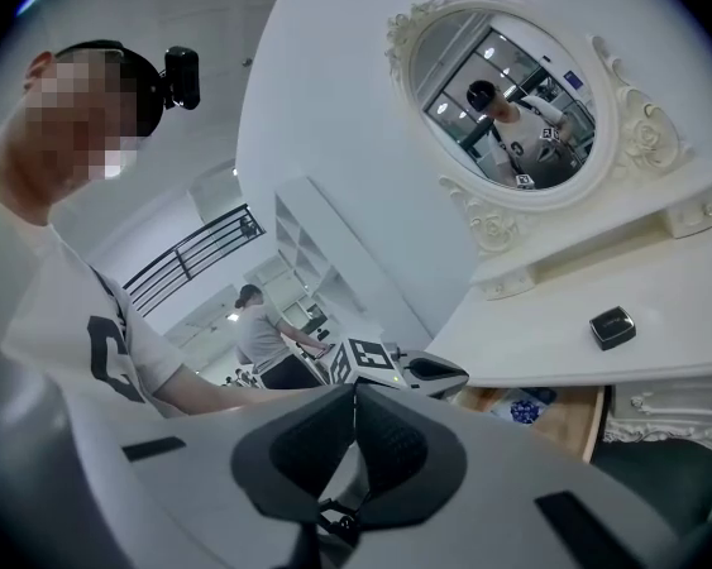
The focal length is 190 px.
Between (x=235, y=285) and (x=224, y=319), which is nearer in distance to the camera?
(x=235, y=285)

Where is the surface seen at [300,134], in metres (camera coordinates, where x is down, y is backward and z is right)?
(-0.936, -0.997, -0.346)

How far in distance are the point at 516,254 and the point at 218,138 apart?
4641mm

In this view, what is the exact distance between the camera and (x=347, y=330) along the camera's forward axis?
5.669 ft

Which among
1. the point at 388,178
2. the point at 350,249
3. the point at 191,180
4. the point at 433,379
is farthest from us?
the point at 191,180

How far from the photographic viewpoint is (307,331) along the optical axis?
2316mm

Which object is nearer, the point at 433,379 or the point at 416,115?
the point at 433,379

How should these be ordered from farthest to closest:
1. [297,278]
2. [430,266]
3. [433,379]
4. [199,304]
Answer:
1. [199,304]
2. [297,278]
3. [430,266]
4. [433,379]

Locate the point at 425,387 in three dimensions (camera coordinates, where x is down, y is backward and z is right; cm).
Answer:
(13.7, -22.8, 9.3)

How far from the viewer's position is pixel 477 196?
1.643 ft

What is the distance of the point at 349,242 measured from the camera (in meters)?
1.180

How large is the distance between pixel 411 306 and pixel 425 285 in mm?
256

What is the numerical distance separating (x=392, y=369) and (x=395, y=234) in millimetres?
826

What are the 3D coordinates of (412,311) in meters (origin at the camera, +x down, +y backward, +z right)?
(0.176, -1.199, 0.368)

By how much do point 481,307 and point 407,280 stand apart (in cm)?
54.4

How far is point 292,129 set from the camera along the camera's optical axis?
1.016 m

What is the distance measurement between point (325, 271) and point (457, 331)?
938 millimetres

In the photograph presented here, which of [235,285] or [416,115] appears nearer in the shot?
[416,115]

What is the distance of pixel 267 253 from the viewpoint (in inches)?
119.50

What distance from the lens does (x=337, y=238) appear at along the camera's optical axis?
3.813ft

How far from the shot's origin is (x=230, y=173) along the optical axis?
11.373 feet

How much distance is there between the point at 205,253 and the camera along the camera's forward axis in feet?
9.434

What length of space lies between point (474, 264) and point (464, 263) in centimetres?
4.6
